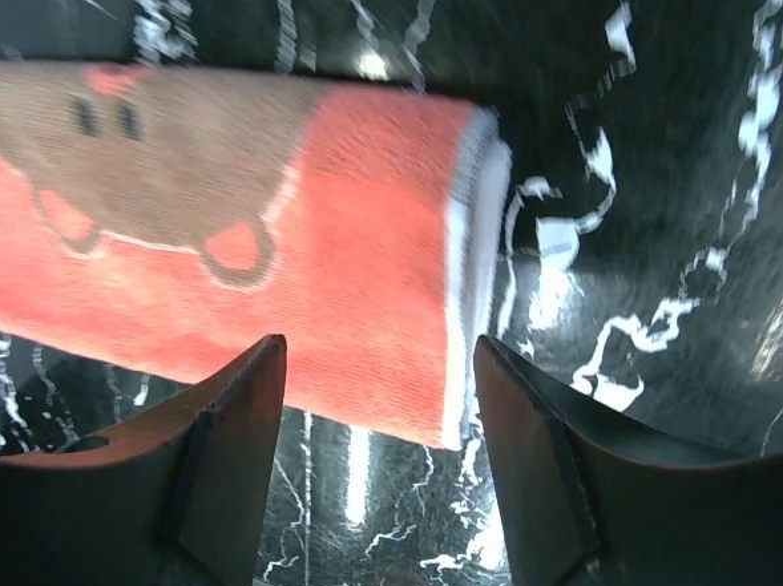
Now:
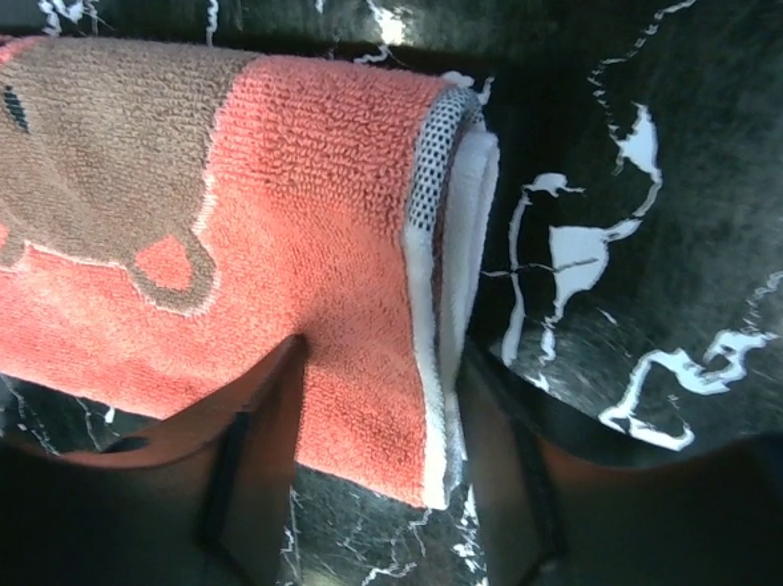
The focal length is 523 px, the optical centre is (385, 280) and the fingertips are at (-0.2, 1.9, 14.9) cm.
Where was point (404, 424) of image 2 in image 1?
[430, 376]
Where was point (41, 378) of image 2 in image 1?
[102, 353]
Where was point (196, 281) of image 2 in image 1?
[258, 261]
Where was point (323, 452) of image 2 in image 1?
[356, 408]
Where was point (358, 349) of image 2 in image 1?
[395, 314]
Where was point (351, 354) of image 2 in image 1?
[389, 319]
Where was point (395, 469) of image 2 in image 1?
[421, 415]
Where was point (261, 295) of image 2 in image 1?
[314, 272]
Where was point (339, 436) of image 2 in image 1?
[372, 392]
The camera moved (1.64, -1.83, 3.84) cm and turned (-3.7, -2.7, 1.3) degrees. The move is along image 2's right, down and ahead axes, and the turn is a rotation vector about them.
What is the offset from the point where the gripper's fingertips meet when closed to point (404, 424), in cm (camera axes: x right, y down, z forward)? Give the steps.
Match in image 1: (430, 376)
Lens distortion: small
Corrected for the turn = (430, 376) rotated by (3.7, 2.7, -1.3) degrees = (456, 341)
Parallax in y = 341 - 424 = -83 px
Pixels from centre = 341 - 280 = 61 px
Depth = (focal length * move down - pixels from centre * move ahead) / parallax = (523 * (-1.83) - 61 * 3.84) / (-83) = (-957.09 - 234.24) / (-83) = -1191.33 / (-83) = 14.4 cm
Right of the camera = (x - centre x) * depth / focal length = (404 - 385) * 14.4 / 523 = 0.5 cm
Down from the camera = (y - centre y) * depth / focal length = (424 - 280) * 14.4 / 523 = 4.0 cm
From the fingertips = (right, down, depth) - fingertips = (0.5, 4.0, 14.4) - (-0.2, 1.9, 14.9) = (0.7, 2.1, -0.5) cm
Between the fingers? yes
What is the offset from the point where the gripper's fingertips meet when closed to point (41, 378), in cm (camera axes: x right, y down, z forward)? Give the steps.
Match in image 1: (102, 353)
Lens distortion: small
Corrected for the turn = (102, 353) rotated by (3.7, 2.7, -1.3) degrees = (136, 323)
Parallax in x = 136 - 41 = 95 px
Pixels from centre = 136 - 385 = -249 px
Depth = (focal length * move right - pixels from centre * move ahead) / parallax = (523 * 1.64 - (-249) * 3.84) / 95 = (857.72 - (-956.16)) / 95 = 1813.88 / 95 = 19.1 cm
Right of the camera = (x - centre x) * depth / focal length = (41 - 385) * 19.1 / 523 = -12.6 cm
Down from the camera = (y - centre y) * depth / focal length = (378 - 280) * 19.1 / 523 = 3.6 cm
From the fingertips = (right, down, depth) - fingertips = (-12.6, 3.6, 19.1) - (-0.2, 1.9, 14.9) = (-12.4, 1.7, 4.2) cm
Between the fingers? no
